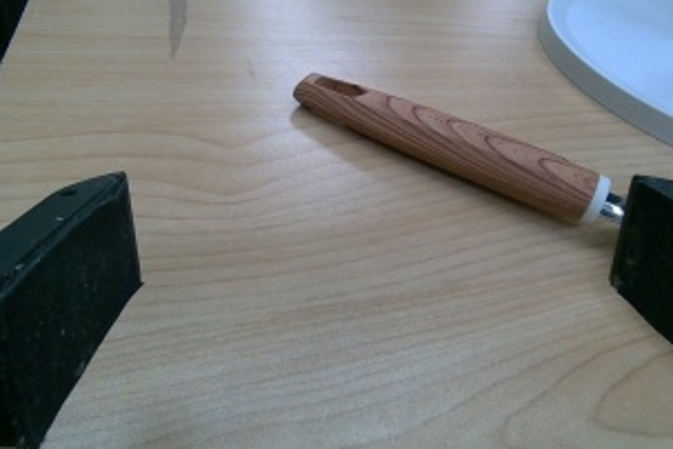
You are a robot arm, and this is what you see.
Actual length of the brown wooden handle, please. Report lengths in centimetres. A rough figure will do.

about 12cm

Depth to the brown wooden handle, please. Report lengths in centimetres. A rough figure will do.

about 17cm

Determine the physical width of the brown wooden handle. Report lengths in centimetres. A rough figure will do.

about 2cm

